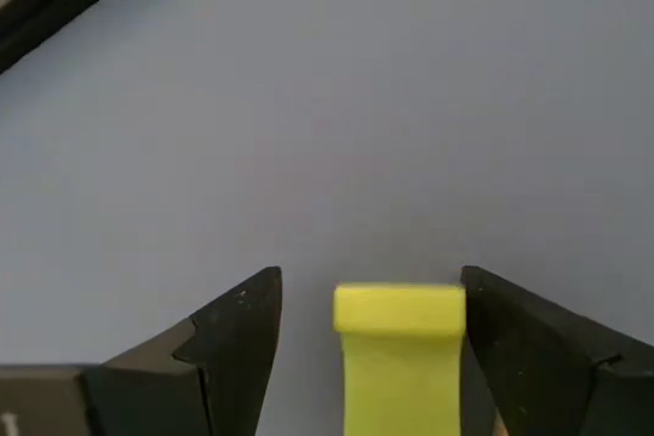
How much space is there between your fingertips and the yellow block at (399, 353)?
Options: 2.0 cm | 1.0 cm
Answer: 2.0 cm
